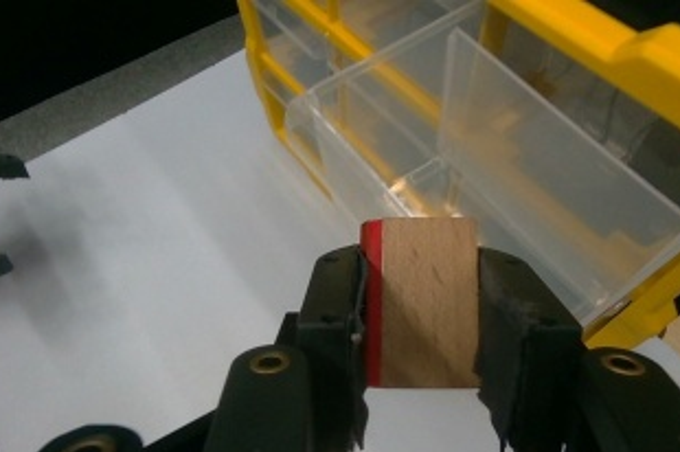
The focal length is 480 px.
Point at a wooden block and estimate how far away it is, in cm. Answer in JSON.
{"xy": [420, 249], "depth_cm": 9.6}
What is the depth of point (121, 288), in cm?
46.1
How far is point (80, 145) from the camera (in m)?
0.54
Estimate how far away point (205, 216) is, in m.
0.49
